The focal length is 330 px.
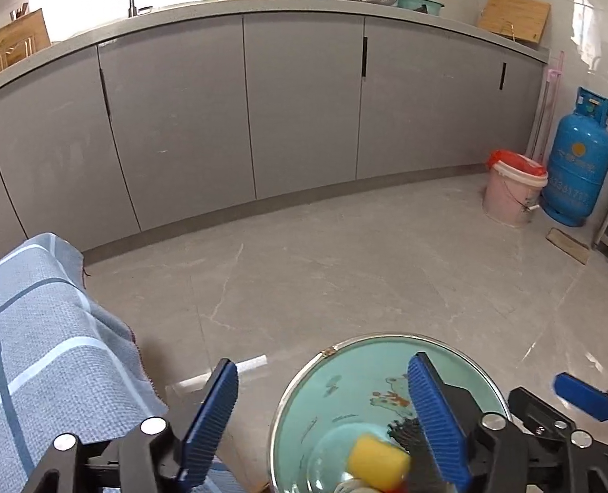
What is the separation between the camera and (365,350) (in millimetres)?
287

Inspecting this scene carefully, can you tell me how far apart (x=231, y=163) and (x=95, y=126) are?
1.545ft

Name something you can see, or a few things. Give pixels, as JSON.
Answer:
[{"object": "blue checked cloth", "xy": [34, 334]}]

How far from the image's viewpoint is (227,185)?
3.550 feet

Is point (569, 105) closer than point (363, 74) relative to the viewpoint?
No

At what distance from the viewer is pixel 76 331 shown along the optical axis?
0.191 metres

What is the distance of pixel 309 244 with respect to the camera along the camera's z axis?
107.7cm

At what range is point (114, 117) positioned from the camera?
0.785m

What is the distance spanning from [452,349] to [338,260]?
74.5 cm

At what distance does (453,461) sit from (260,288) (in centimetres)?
87.3

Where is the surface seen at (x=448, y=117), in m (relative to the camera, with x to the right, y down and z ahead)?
(0.625, -0.585, 1.257)

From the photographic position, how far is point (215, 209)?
3.655ft

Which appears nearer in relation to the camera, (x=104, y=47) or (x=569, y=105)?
(x=104, y=47)

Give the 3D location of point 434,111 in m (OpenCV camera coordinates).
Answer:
(0.539, -0.586, 1.215)

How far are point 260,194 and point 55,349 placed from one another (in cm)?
101.7

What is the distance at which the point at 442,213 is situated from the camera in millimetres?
1233

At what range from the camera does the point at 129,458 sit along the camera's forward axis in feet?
0.191
